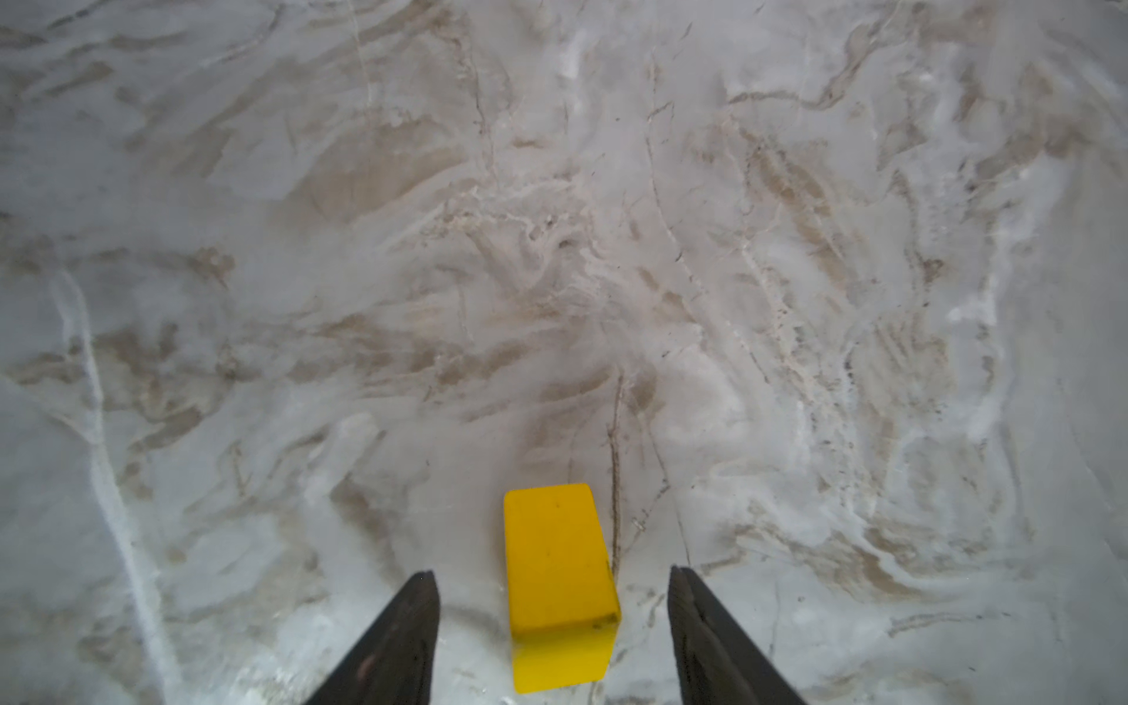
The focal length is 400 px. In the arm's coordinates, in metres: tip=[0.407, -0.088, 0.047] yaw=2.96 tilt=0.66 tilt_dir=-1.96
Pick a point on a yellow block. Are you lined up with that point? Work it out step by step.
Yellow block: pixel (566, 615)
Going straight down, the gripper lands at: (548, 586)
Offset right in the image ≈ 0.004 m
Offset up in the image ≈ -0.006 m
Image right, in the arm's axes = (cos(yaw), sin(yaw)) = (cos(2.96), sin(2.96)) = (-0.984, 0.181)
Image up, in the arm's axes = (-sin(yaw), cos(yaw)) = (-0.181, -0.984)
Move = offset right × image right + offset up × image up = 0.004 × (-0.984, 0.181) + (-0.006) × (-0.181, -0.984) = (-0.003, 0.007) m
Target = tip + move = (0.407, -0.088) + (-0.003, 0.007) = (0.404, -0.081) m
Distance to move = √((-0.003)² + 0.007²) = 0.008 m
Lined up (within 0.02 m)? 0.008 < 0.02, so yes
